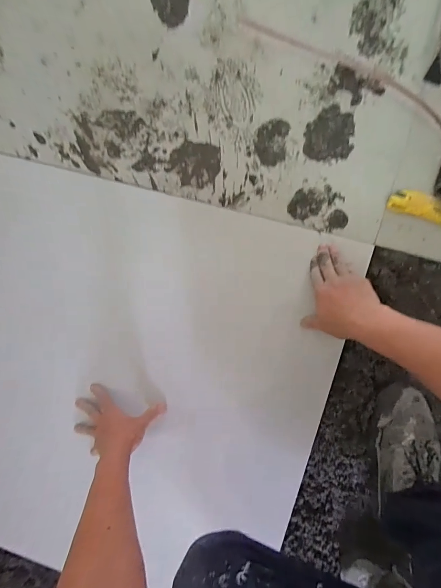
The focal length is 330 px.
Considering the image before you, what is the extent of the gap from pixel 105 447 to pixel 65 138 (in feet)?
1.915

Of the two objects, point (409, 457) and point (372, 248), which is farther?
point (372, 248)

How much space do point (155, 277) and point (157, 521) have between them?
469 millimetres

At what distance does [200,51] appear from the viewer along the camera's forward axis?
2.123 ft

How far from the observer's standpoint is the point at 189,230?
0.684 meters

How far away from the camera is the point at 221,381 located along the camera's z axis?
66.3 cm

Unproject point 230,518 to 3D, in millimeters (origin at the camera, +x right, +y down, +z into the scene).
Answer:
(19, 436, 581)

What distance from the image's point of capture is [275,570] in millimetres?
368

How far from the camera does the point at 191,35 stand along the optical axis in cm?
65.0

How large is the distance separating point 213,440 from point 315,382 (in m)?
0.235

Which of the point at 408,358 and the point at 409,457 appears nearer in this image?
the point at 408,358

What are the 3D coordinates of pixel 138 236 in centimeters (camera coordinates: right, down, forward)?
(-15.9, -10.5, 66.6)

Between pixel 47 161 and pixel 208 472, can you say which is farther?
pixel 47 161

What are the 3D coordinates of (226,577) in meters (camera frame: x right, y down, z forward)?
(0.007, 0.348, 0.359)

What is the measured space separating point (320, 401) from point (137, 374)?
1.174 ft

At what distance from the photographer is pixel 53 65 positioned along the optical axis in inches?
27.39

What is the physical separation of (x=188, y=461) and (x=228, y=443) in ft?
0.287

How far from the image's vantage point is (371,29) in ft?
1.956

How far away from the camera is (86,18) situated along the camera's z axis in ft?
2.254

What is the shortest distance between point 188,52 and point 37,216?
432 millimetres

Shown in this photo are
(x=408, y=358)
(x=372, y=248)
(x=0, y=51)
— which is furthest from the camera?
(x=0, y=51)

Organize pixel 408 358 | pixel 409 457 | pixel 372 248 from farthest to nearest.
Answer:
pixel 372 248, pixel 409 457, pixel 408 358

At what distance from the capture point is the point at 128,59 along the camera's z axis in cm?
66.8
